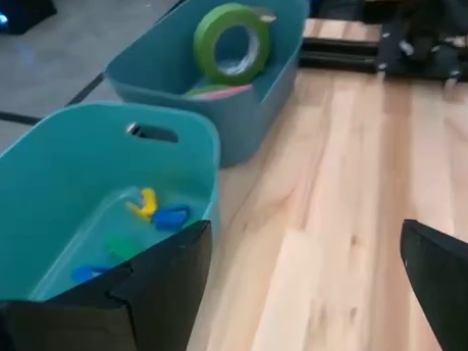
Relative to the gripper, the green tape roll at (x=229, y=15) is on the left.
Measured from the fingertips, the teal bin at (x=152, y=72) is 0.417 m away.
Projected onto the approach axis, the distance from the fingertips to the green tape roll at (x=229, y=15) comes to 0.414 m.
To face the green tape roll at (x=229, y=15) head-on, the arm should shift in its camera frame up.
